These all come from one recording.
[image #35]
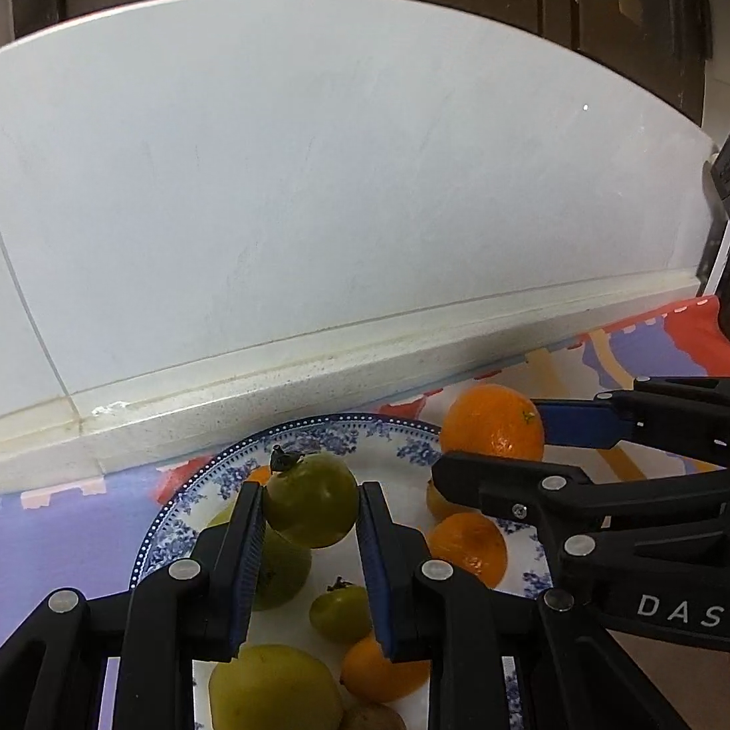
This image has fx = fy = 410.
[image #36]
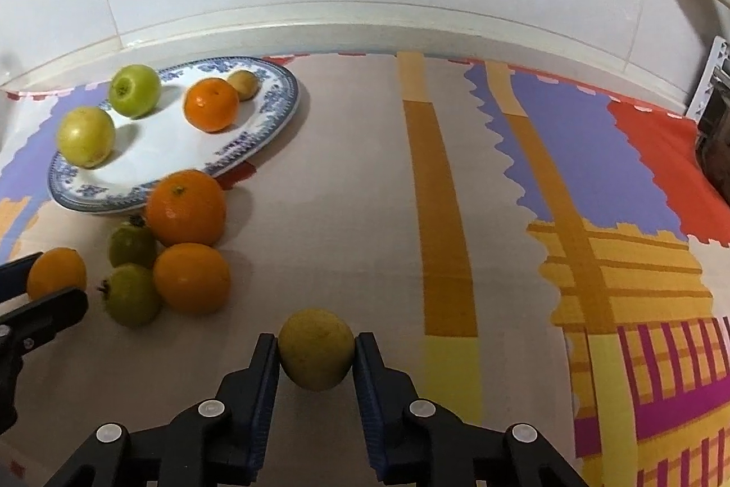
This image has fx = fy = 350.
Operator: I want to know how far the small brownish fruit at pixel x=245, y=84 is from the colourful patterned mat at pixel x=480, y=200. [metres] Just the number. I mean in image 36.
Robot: 0.195
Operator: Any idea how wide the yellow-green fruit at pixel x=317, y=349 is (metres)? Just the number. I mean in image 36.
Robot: 0.025
